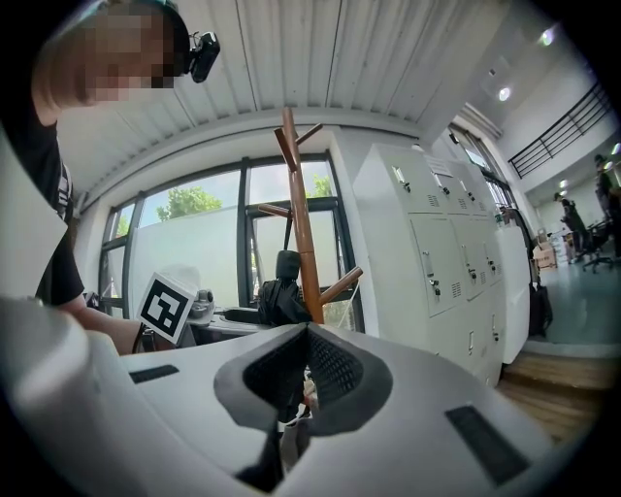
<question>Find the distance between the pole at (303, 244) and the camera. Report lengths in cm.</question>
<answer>26.9</answer>
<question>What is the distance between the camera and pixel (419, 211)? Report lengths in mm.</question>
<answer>566</answer>
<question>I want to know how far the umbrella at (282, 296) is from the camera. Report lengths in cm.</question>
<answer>20.7</answer>
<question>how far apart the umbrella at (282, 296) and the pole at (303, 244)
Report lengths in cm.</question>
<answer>10.4</answer>
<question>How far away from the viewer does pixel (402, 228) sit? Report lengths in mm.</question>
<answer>577</answer>
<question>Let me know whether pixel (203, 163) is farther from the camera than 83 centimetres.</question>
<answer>Yes.</answer>
